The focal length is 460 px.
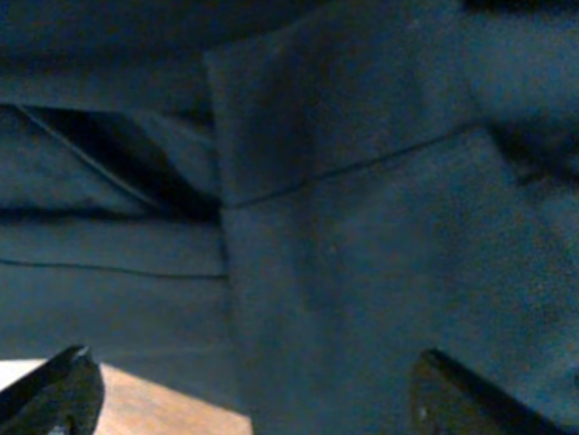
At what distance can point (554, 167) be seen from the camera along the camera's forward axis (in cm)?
14.4

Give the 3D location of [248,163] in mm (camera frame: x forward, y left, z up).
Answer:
(152, 14, 18)

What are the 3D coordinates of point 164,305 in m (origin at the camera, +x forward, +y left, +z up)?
(0.169, 0.047, -0.033)

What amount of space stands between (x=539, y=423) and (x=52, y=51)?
167mm

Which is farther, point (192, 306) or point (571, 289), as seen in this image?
point (192, 306)

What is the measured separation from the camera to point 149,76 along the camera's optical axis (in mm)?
147

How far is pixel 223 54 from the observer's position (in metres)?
0.14

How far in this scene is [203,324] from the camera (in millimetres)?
169

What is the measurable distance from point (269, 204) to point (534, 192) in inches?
3.25

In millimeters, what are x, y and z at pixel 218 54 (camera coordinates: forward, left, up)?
(145, 23, 53)

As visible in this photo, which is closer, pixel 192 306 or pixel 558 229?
pixel 558 229

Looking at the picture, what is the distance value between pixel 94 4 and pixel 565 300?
0.18m

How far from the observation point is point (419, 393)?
0.10 metres

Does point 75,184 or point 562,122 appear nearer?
point 562,122

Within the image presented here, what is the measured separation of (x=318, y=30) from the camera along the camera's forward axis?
14.4 centimetres

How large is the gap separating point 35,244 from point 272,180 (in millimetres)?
92

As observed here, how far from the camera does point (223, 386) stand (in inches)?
6.97

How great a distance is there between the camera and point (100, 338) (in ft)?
0.57

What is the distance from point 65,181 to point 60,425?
0.10 meters

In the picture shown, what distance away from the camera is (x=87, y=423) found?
91 millimetres

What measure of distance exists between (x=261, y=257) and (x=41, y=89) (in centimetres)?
9.4
